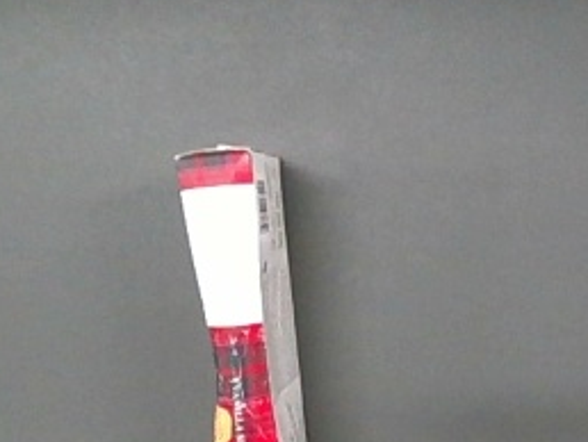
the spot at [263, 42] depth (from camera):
0.536 metres
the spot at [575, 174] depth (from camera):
0.513 metres
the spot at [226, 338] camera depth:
0.474 metres
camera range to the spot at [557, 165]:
0.515 metres
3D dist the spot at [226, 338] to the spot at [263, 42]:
0.176 metres
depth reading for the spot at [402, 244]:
0.530 metres
